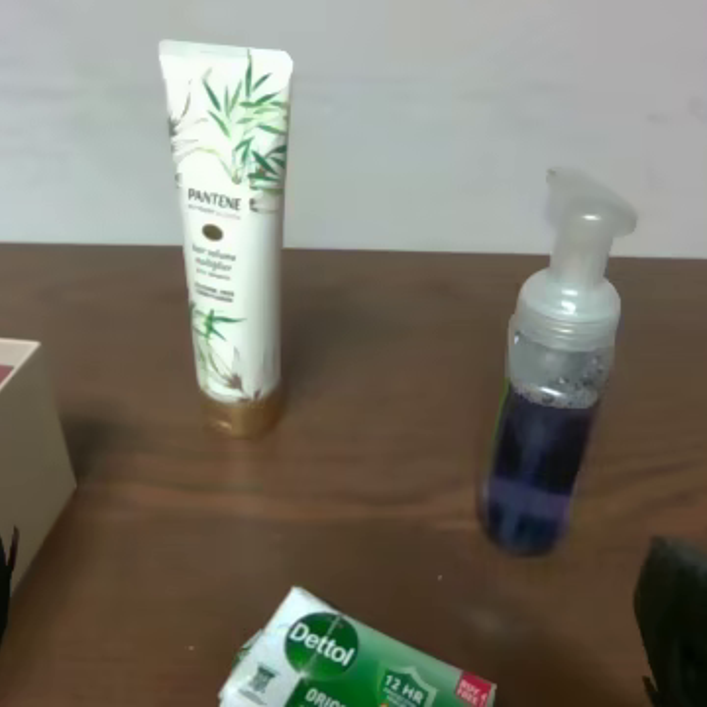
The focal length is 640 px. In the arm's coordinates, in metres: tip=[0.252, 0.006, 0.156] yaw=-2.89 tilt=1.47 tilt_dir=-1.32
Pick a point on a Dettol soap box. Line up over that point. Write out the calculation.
Dettol soap box: pixel (319, 660)
Where the gripper would land: below the picture
Offset right in the picture ≈ -0.004 m
Offset up in the picture ≈ 0.076 m
Picture right, in the arm's axes = (cos(yaw), sin(yaw)) = (cos(-2.89), sin(-2.89)) = (-0.969, -0.249)
Picture up, in the arm's axes = (-sin(yaw), cos(yaw)) = (0.249, -0.969)
Move = offset right * picture right + offset up * picture up = -0.004 * (-0.969, -0.249) + 0.076 * (0.249, -0.969) = (0.023, -0.073) m
Goal = tip + move = (0.252, 0.006) + (0.023, -0.073) = (0.275, -0.067) m
Length of the move = sqrt(0.023^2 + (-0.073)^2) = 0.077 m
Lined up to begin with (within 0.02 m)? 0.077 >= 0.02, so no
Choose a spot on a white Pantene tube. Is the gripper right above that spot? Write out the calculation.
White Pantene tube: pixel (228, 81)
Where the gripper would land: below the picture
Offset right in the picture ≈ -0.041 m
Offset up in the picture ≈ 0.247 m
Picture right, in the arm's axes = (cos(yaw), sin(yaw)) = (cos(-2.89), sin(-2.89)) = (-0.969, -0.249)
Picture up, in the arm's axes = (-sin(yaw), cos(yaw)) = (0.249, -0.969)
Move = offset right * picture right + offset up * picture up = -0.041 * (-0.969, -0.249) + 0.247 * (0.249, -0.969) = (0.101, -0.229) m
Goal = tip + move = (0.252, 0.006) + (0.101, -0.229) = (0.353, -0.223) m
Length of the move = sqrt(0.101^2 + (-0.229)^2) = 0.250 m
Lined up (within 0.02 m)? 0.250 >= 0.02, so no
